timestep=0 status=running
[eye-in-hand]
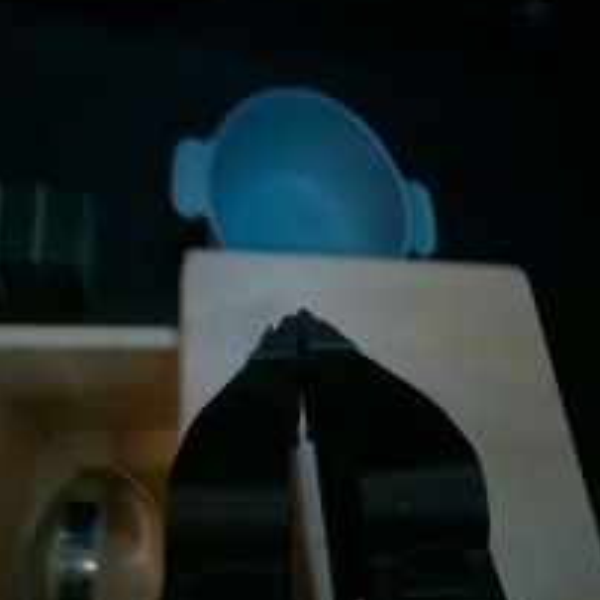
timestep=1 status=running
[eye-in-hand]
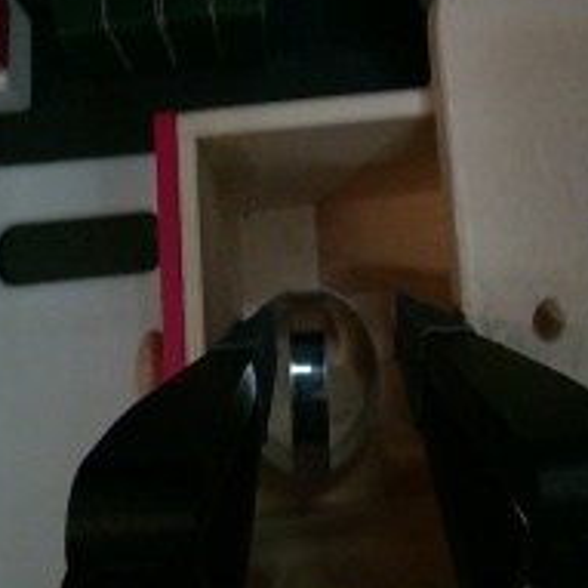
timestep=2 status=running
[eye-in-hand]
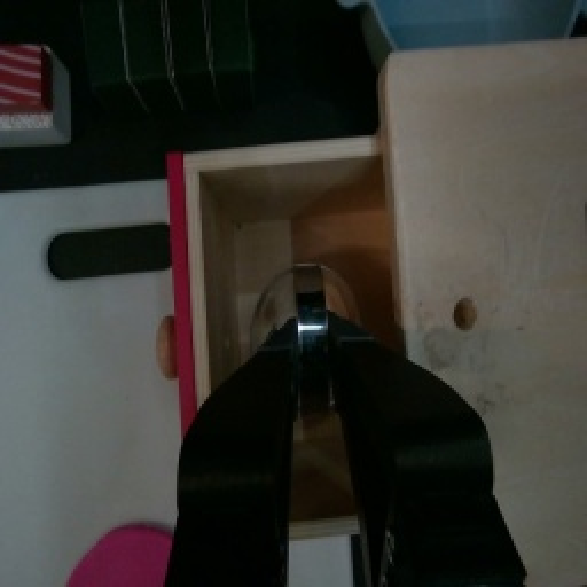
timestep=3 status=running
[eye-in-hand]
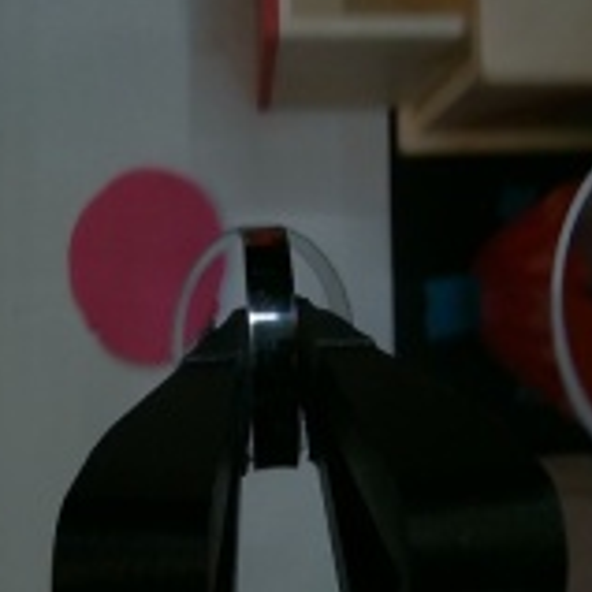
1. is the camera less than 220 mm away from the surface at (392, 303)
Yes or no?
No
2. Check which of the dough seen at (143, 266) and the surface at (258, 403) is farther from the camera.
dough seen at (143, 266)
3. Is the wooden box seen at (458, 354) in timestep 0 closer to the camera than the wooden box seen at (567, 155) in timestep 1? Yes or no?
No
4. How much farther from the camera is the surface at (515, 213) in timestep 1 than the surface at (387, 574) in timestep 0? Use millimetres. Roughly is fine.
55
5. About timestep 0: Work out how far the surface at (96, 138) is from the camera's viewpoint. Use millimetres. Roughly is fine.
322
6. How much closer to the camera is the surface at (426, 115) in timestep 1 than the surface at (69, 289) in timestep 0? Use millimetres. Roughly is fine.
108
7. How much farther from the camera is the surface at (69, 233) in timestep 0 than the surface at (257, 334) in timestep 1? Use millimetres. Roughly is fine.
122
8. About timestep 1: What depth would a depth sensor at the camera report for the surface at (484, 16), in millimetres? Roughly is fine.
130
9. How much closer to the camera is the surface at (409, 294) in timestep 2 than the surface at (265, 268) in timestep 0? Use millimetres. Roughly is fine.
57
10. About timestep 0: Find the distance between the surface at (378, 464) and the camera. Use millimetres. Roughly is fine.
75
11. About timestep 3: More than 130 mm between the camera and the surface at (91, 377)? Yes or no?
Yes
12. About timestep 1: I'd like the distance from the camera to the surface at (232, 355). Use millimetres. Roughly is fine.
110
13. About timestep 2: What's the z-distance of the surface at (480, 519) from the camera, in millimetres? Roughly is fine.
68
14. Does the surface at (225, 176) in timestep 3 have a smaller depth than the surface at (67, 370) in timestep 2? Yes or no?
No
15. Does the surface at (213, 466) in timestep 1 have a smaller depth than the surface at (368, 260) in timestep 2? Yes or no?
Yes
